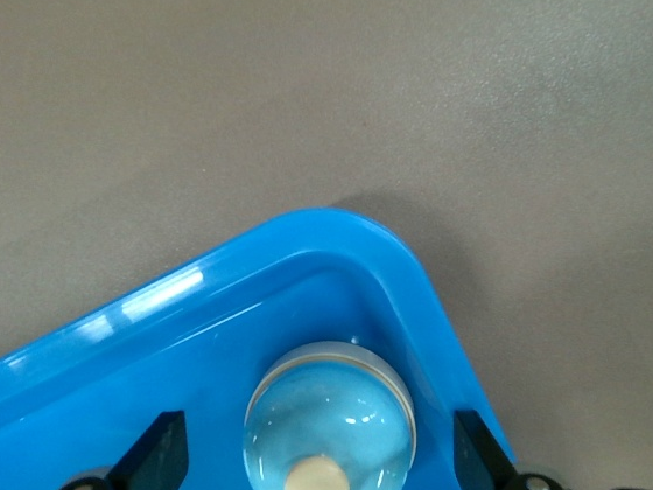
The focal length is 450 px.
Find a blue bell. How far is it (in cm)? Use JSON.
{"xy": [329, 432], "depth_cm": 13.9}
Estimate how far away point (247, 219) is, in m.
0.17
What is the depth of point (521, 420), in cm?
17.4
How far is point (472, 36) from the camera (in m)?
0.16
